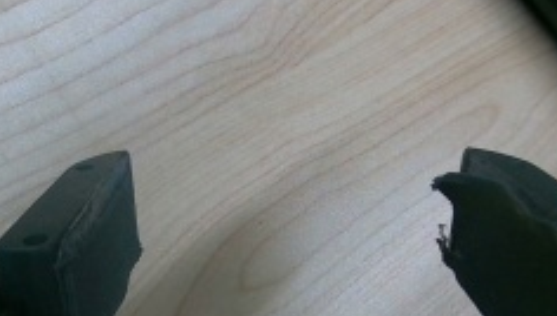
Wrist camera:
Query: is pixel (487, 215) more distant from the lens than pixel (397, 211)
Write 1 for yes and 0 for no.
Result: 0
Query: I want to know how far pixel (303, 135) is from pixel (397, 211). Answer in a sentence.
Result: In the real scene, pixel (303, 135) and pixel (397, 211) are separated by 3.7 cm, point to point.
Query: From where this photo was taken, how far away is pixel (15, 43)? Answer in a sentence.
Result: Measured from the camera, pixel (15, 43) is 14.2 cm away.
